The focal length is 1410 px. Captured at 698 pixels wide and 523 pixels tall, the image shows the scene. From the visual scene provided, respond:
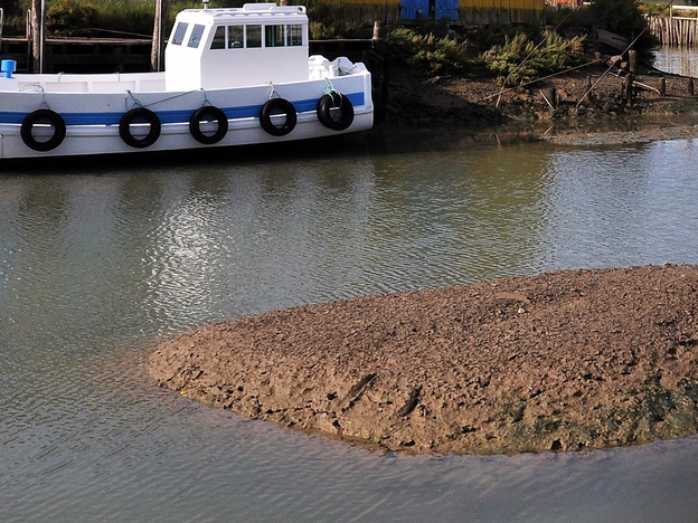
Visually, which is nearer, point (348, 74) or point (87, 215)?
point (87, 215)

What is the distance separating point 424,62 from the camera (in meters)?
30.5

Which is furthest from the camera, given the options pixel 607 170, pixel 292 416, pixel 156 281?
pixel 607 170

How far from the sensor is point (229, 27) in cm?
2429

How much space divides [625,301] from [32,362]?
15.5 feet

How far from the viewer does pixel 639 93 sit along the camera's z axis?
105 feet

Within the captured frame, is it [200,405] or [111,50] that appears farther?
[111,50]

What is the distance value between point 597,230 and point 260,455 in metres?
8.35

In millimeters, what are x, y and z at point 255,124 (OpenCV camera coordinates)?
(-1556, -2349, 24552)

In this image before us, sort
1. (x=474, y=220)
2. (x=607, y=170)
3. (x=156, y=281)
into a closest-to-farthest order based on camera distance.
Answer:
(x=156, y=281) < (x=474, y=220) < (x=607, y=170)

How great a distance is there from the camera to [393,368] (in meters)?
10.0

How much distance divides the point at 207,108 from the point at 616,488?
1651cm

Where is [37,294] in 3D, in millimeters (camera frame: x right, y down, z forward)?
(-2919, 300, 14185)

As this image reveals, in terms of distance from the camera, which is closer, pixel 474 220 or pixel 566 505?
pixel 566 505

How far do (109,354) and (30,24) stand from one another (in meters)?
15.4

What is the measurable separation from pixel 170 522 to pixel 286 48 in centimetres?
1740

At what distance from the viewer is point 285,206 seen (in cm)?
1968

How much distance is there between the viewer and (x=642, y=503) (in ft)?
26.9

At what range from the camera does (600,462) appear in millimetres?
8831

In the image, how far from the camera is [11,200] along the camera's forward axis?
799 inches

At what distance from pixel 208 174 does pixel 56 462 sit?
45.0ft

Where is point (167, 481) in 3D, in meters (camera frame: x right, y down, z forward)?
(-1.08, 1.33, 8.98)

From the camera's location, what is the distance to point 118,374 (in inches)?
442
